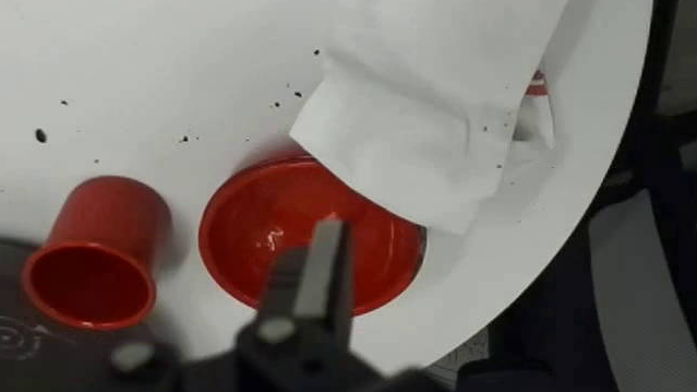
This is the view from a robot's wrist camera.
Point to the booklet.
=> not visible
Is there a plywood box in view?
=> nope
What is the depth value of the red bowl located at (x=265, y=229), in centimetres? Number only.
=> 62.6
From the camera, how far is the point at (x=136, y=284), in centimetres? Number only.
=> 61.8
